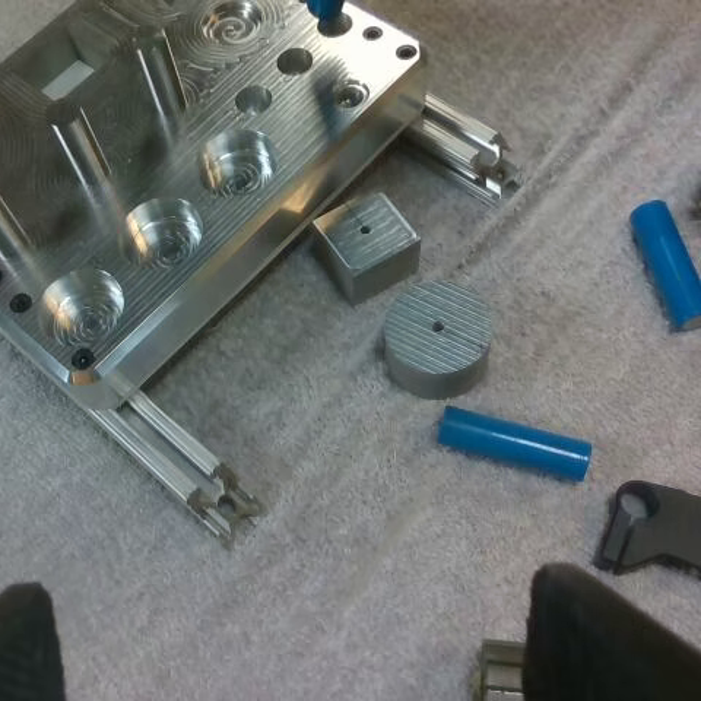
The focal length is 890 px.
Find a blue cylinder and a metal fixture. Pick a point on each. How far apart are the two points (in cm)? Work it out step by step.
Blue cylinder: at (469, 431), depth ≈ 40.0 cm
Metal fixture: at (368, 247), depth ≈ 43.6 cm
Offset in the image plane ≈ 9.7 cm
Depth offset = 43.6 - 40.0 = 3.6 cm
Straight-line distance = √(offset in the image plane² + depth offset²) = √(9.7² + 3.6²) = 10.3 cm
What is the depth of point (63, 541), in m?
0.424
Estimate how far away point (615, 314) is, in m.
0.432
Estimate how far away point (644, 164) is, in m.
0.466
